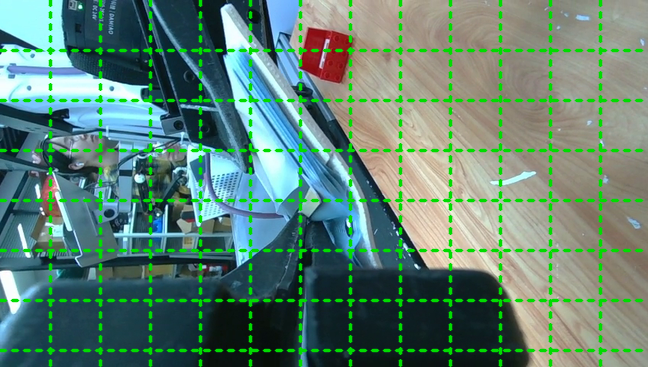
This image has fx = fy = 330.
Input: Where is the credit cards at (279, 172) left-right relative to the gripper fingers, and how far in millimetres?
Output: left by 10
